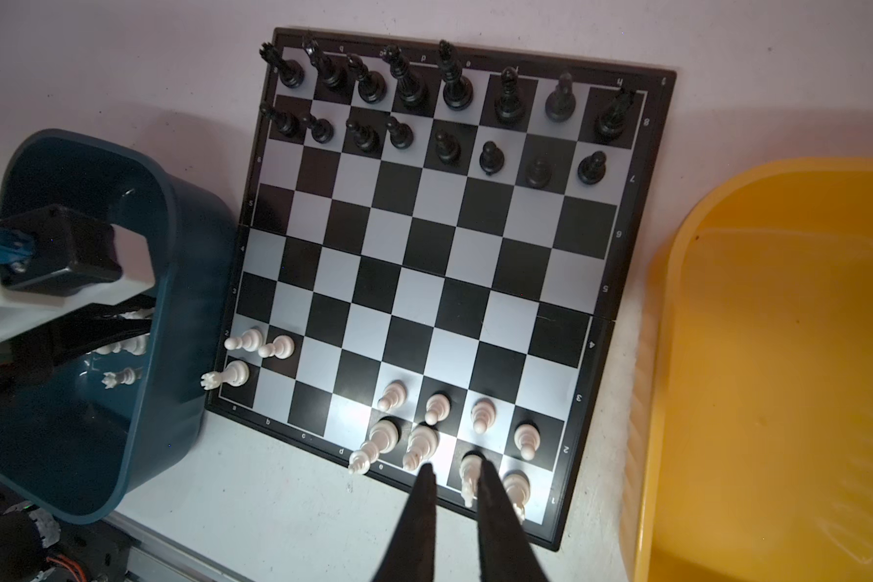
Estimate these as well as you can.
### how far do my fingers have to go to hit the black men at column 407, row 91, each way
[cm] Count left and down and forward as positive.
2.6, -10.0, 18.7

### Find: distance between gripper tips and the yellow tray at column 789, row 380. [cm]
22.1

### If the end effector travels 20 cm straight along where it's pointed, does it stop short of the white men at column 437, row 406? (Y/N)
N

### Work out how far left or right the white men at column 437, row 406 is from the claw. [cm] Count left as positive.
0.7

